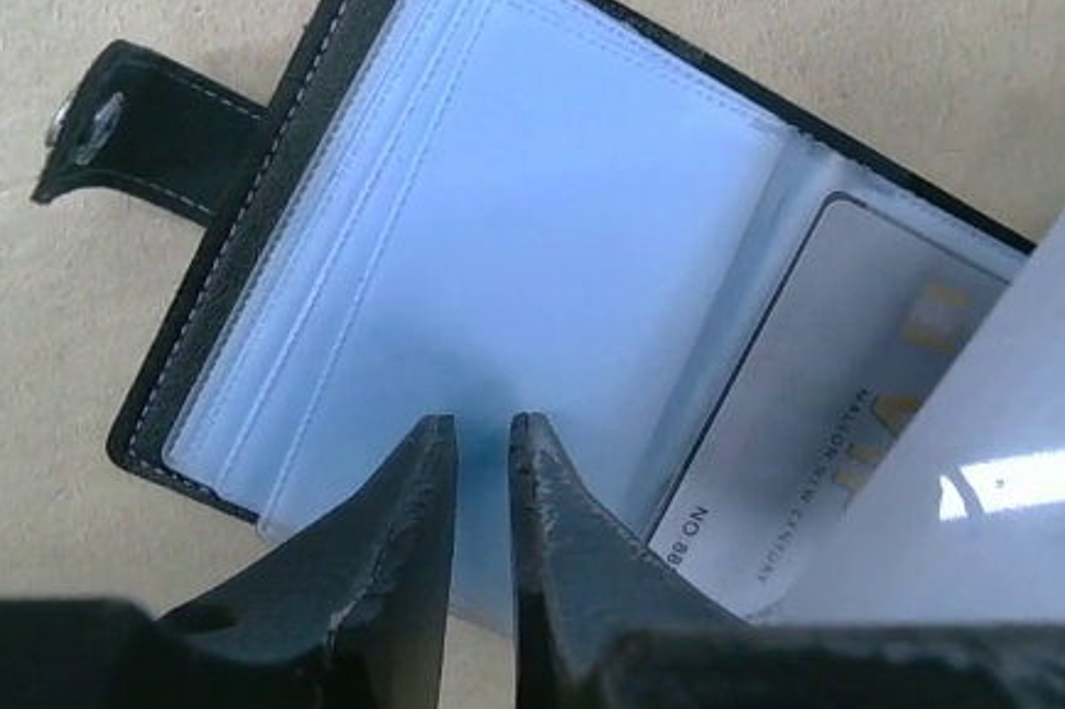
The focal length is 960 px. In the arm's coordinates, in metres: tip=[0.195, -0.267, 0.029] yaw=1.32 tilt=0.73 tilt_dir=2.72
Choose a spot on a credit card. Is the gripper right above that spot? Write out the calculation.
Credit card: pixel (874, 310)
Where the gripper would land: (478, 425)
Error right in the picture ≈ 0.068 m
Error up in the picture ≈ 0.017 m
Picture right, in the arm's axes = (cos(yaw), sin(yaw)) = (cos(1.32), sin(1.32)) = (0.248, 0.969)
Picture up, in the arm's axes = (-sin(yaw), cos(yaw)) = (-0.969, 0.248)
Move = error right · picture right + error up · picture up = 0.068 · (0.248, 0.969) + 0.017 · (-0.969, 0.248) = (0.000, 0.070) m
Goal = tip + move = (0.195, -0.267) + (0.000, 0.070) = (0.195, -0.197) m
Distance to move = √(0.000² + 0.070²) = 0.070 m
Lined up (within 0.02 m)? 0.070 ≥ 0.02, so no
